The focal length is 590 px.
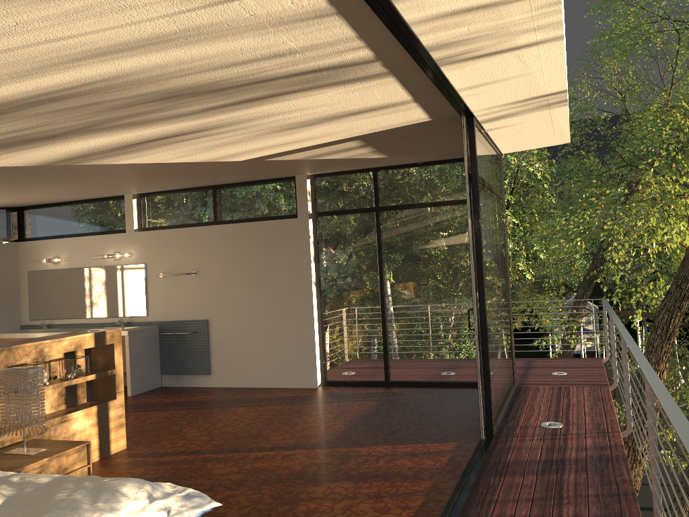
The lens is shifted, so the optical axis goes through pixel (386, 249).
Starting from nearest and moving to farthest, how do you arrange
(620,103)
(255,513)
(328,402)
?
1. (255,513)
2. (328,402)
3. (620,103)

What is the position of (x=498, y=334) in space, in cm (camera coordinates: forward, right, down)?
(521, 98, 74)

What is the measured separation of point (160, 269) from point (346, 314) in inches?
100.0

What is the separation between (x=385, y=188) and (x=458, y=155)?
3.29 ft

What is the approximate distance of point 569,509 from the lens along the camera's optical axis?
3.18 m

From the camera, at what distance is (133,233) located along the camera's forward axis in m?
7.66

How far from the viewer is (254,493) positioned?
368 cm

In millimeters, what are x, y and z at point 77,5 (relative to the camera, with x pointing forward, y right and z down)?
(2122, -1099, -870)

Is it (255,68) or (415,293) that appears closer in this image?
(255,68)

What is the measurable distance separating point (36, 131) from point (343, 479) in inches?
107

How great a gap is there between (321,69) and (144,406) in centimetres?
473

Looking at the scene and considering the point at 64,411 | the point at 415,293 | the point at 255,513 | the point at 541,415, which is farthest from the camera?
the point at 415,293

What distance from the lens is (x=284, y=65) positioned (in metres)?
3.00

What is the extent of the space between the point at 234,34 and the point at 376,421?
365cm

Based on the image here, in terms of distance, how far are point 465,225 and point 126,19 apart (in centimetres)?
461

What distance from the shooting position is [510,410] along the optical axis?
17.5ft

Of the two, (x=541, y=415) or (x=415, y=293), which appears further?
(x=415, y=293)

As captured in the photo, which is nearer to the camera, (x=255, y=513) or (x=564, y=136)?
(x=255, y=513)

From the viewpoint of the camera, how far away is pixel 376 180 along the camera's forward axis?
6.76m

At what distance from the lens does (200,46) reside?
262cm

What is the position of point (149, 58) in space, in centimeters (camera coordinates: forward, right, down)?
(263, -105, -84)

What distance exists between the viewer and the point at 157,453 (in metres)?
4.65

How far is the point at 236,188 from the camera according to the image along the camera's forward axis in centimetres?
730
